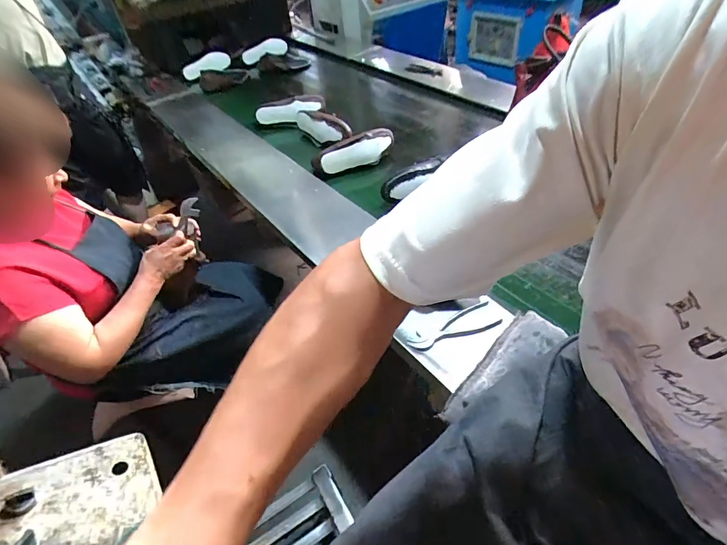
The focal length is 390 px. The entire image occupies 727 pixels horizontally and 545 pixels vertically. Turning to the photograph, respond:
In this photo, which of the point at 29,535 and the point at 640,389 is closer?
the point at 640,389

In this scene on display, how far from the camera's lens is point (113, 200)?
188.7 cm

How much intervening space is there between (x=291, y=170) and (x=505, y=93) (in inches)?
37.36

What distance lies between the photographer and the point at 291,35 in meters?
2.305

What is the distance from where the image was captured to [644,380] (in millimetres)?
291

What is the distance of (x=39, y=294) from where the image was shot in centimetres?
75.5

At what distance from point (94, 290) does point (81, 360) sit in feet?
0.482

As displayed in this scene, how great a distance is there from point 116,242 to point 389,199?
70.1 cm

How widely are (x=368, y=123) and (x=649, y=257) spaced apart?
2132 millimetres

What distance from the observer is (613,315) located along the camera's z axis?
0.972 feet

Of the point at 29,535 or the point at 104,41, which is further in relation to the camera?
the point at 104,41

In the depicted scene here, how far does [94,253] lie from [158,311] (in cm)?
23.5

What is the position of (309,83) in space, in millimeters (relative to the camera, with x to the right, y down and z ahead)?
(-295, -1040, 2127)

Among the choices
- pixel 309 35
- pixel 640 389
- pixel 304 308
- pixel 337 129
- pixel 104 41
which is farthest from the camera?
pixel 309 35

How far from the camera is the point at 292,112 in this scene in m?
1.520

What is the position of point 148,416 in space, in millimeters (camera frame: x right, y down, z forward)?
(-617, 414, 1111)

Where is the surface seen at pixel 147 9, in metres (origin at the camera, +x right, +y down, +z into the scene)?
(-0.901, -1.098, 1.616)

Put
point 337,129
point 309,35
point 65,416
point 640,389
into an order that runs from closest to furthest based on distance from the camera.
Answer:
point 640,389 < point 65,416 < point 337,129 < point 309,35

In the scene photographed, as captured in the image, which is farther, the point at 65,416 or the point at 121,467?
the point at 65,416

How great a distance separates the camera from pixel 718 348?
23.1cm

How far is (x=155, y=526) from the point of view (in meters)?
0.209

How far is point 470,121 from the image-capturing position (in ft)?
5.131

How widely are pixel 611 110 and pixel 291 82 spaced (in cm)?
218.4
